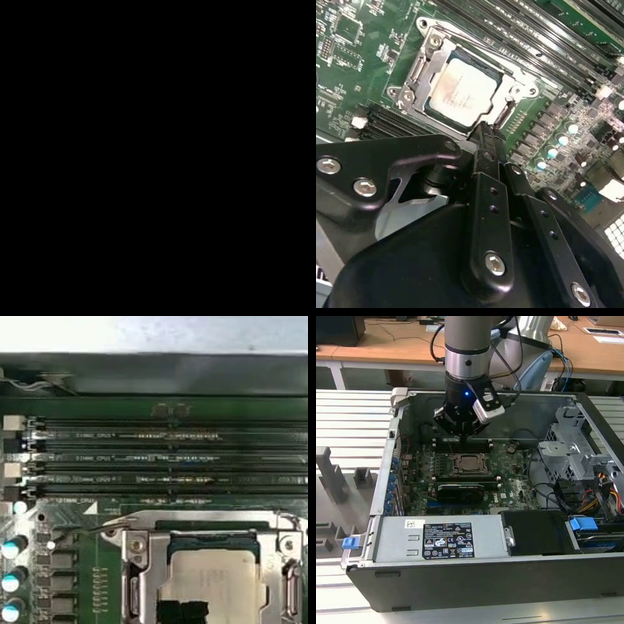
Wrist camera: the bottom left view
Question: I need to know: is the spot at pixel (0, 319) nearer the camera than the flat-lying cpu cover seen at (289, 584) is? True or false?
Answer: True

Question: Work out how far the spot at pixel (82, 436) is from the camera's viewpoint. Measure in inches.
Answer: 8.4

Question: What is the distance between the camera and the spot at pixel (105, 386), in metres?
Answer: 0.204

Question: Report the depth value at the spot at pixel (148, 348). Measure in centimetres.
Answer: 6.6

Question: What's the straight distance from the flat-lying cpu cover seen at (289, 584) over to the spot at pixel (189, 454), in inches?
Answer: 3.0

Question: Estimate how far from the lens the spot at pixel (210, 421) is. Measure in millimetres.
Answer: 214

